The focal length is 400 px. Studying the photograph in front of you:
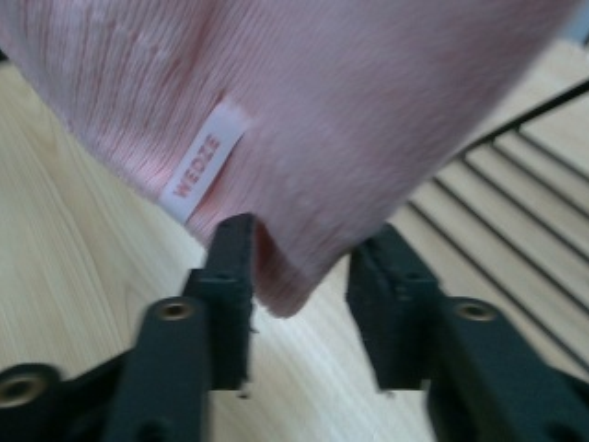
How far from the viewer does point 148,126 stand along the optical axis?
0.443 feet

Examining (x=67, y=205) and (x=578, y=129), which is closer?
(x=67, y=205)

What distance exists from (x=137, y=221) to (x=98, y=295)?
0.06m

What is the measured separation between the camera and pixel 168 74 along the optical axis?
12.0 cm

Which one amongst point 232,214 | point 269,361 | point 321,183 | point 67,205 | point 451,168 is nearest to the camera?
point 321,183

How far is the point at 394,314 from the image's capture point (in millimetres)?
73

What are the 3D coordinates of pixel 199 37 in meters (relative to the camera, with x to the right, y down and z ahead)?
(-0.027, -0.052, 0.113)

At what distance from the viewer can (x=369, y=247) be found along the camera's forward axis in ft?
0.30

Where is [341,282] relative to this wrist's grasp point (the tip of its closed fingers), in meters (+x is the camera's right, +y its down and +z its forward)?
(0.026, 0.030, 0.128)

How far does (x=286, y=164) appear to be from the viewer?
0.334ft

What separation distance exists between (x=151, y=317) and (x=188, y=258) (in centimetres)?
18.4

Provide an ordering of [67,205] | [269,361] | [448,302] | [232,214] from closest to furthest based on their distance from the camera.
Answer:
[448,302] < [232,214] < [269,361] < [67,205]

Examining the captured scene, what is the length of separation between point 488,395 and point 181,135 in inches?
4.45

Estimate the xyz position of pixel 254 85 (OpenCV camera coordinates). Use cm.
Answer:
(-1.1, -3.8, 11.1)

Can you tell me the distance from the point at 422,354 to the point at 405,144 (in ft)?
0.14

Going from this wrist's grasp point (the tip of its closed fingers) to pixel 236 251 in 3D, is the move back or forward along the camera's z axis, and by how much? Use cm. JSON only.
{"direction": "back", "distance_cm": 2.5}

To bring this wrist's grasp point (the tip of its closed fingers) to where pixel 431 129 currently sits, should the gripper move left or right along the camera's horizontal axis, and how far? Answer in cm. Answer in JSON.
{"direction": "right", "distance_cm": 2.6}

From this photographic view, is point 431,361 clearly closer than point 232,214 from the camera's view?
Yes

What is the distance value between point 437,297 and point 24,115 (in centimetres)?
35.8

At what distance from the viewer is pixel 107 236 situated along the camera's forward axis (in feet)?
0.82

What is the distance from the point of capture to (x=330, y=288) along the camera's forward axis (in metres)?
0.24

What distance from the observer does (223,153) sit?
0.13 m

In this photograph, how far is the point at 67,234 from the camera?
24.9cm

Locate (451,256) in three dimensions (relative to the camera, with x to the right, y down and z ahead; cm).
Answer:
(9.8, 2.2, 25.6)

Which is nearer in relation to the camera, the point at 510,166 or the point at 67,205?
the point at 67,205

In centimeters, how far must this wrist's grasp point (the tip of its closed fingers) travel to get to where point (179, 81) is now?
6.2

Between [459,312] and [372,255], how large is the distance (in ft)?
0.08
